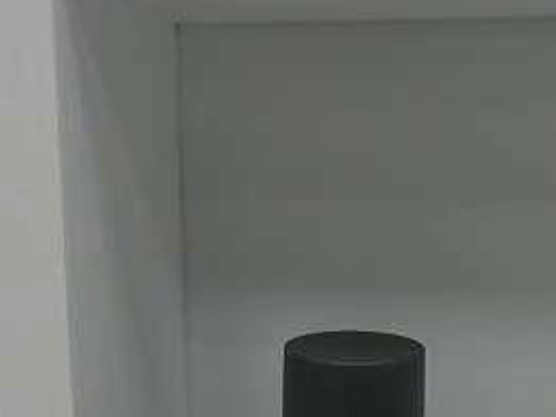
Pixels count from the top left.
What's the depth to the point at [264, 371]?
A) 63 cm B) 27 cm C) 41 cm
B)
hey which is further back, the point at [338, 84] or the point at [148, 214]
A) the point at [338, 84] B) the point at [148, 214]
A)
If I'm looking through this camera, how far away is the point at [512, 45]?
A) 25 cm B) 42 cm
A)
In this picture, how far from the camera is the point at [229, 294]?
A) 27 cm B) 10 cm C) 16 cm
A)
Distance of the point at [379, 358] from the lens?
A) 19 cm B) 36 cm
A)
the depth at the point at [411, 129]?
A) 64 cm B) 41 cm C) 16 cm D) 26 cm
D)
